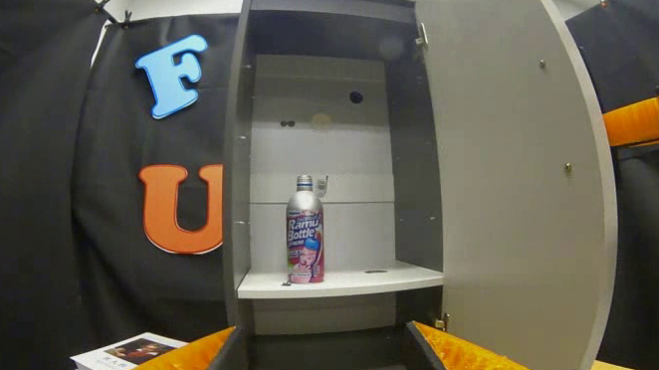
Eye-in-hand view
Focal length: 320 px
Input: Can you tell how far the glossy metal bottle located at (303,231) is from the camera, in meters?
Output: 0.491
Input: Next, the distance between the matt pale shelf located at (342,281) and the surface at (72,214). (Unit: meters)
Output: 0.868
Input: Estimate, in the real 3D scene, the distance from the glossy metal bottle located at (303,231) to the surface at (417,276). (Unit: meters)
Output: 0.209
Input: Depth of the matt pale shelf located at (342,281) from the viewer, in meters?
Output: 0.478
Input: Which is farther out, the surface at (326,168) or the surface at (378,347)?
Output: surface at (326,168)
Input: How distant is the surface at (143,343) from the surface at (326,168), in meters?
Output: 0.634
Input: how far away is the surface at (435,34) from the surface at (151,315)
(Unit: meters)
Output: 1.072
